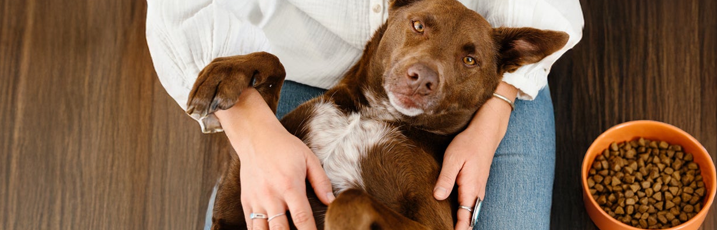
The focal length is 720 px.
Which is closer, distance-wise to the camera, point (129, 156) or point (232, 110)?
point (232, 110)

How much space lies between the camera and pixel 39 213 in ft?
7.37

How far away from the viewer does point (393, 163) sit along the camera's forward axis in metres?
1.60

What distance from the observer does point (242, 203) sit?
5.22ft

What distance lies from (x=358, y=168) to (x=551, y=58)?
554mm

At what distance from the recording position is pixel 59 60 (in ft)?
7.98

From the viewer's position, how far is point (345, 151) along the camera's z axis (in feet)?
5.30

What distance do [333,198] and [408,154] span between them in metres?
0.21

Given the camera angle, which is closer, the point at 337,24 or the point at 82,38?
the point at 337,24

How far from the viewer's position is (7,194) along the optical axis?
2.26 m

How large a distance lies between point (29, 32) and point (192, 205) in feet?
2.92

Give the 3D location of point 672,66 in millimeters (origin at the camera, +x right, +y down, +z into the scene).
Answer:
(1047, -162, 2565)

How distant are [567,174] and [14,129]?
1855 mm

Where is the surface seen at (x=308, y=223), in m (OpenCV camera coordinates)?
(-0.11, 0.23, 1.50)

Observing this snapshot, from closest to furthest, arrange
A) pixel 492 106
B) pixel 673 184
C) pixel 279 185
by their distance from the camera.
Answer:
pixel 279 185
pixel 492 106
pixel 673 184

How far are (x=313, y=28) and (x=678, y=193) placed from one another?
119cm

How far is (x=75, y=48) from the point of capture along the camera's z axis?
2462mm

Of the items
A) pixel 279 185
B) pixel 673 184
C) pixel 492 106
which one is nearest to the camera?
pixel 279 185

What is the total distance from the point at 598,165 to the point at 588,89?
0.38 m

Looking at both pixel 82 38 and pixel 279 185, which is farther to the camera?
pixel 82 38

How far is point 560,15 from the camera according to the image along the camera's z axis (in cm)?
176

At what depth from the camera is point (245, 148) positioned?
1.57m

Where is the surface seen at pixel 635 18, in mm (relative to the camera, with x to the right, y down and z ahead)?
(951, -332, 2630)
